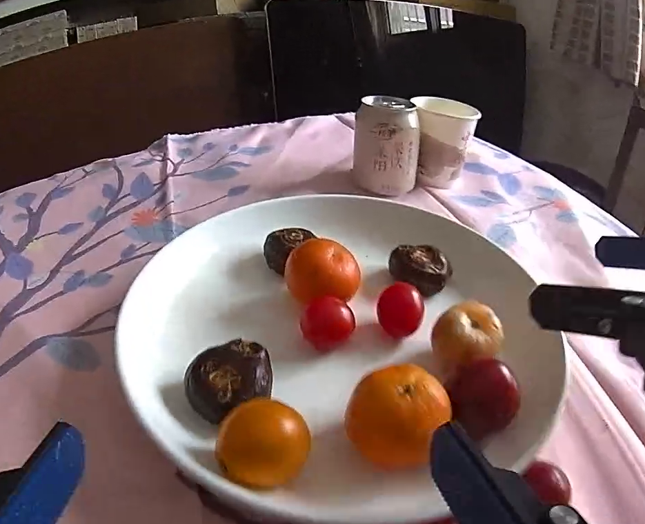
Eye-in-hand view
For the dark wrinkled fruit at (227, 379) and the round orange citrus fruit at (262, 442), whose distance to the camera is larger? the dark wrinkled fruit
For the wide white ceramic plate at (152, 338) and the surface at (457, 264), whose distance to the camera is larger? the surface at (457, 264)
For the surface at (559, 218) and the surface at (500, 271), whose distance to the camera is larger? the surface at (559, 218)
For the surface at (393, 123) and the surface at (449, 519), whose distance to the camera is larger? the surface at (393, 123)
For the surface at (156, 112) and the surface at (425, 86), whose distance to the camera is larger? the surface at (425, 86)
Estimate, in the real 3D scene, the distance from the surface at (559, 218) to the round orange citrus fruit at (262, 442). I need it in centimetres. 37.1 centimeters
